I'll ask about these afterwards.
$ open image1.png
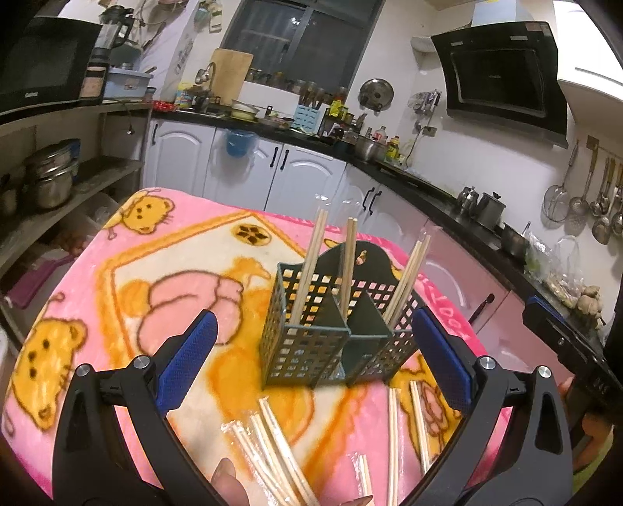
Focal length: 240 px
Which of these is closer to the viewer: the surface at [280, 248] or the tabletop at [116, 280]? The tabletop at [116, 280].
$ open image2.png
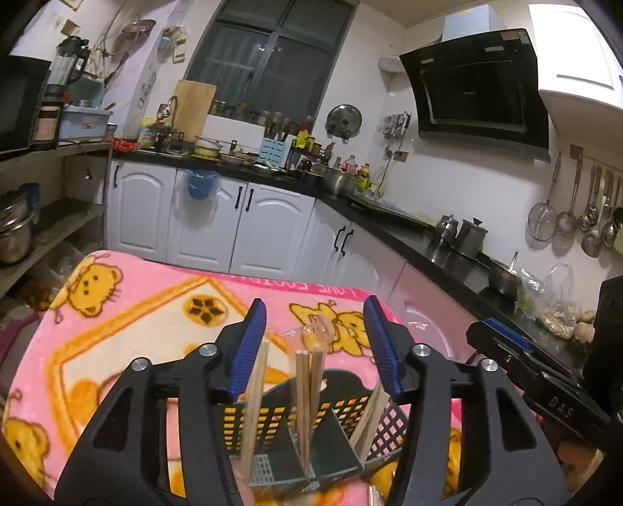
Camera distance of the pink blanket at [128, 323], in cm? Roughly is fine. ~30 cm.
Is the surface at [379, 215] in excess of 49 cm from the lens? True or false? True.
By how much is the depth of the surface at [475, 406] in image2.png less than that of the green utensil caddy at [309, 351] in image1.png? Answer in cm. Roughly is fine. 16 cm.
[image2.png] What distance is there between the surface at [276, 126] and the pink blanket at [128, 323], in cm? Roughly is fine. ~174 cm.
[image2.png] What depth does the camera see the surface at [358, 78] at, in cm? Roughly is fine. ~166 cm.
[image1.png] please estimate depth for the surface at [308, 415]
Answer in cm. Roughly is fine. ~21 cm.
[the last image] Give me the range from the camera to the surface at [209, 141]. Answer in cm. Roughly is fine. ~143 cm.
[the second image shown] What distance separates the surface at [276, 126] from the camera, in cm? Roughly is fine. ~168 cm.
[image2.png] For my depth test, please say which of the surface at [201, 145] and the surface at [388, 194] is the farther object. The surface at [388, 194].
